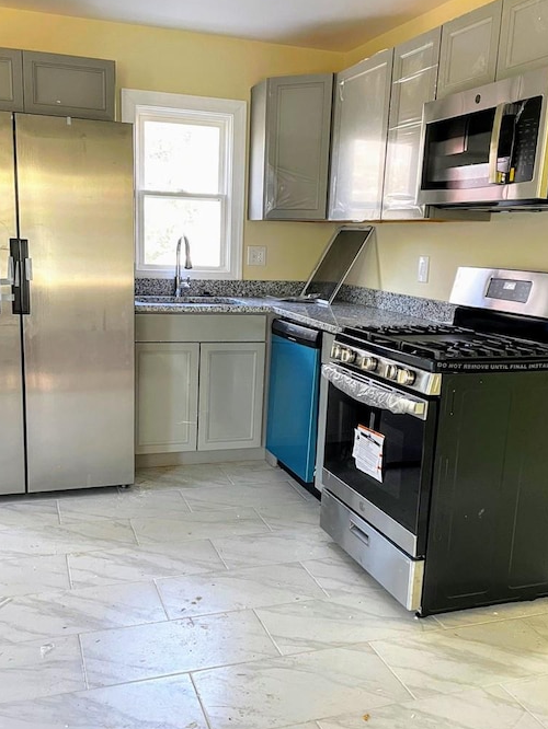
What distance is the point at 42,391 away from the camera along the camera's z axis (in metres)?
3.34

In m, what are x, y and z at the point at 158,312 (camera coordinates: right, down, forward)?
(-0.62, -0.28, 3.73)

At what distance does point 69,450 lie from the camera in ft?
11.3

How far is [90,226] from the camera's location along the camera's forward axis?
129 inches

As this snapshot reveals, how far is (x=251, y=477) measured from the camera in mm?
3888

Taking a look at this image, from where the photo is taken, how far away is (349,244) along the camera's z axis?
4371 mm

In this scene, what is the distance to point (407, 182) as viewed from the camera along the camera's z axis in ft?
10.6

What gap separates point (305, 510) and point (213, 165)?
7.17 feet

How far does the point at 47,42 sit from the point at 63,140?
1.00m

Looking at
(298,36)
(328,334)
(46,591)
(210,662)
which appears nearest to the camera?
(210,662)

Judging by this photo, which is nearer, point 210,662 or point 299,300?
point 210,662

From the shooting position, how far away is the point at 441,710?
199 centimetres

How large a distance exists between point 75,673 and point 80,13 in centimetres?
331

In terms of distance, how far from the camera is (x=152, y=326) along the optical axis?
148 inches

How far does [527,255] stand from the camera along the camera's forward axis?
9.40 feet

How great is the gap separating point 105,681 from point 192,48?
11.3 feet

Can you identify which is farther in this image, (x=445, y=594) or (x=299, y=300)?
(x=299, y=300)

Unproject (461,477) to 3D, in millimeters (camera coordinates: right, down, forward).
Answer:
(648, 392, 2406)

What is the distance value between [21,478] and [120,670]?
154 centimetres

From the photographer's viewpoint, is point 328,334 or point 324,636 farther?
point 328,334

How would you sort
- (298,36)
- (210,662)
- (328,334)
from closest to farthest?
1. (210,662)
2. (328,334)
3. (298,36)

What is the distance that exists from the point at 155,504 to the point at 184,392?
2.29 feet

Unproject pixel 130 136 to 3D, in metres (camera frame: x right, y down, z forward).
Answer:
(-0.67, -1.06, 3.28)
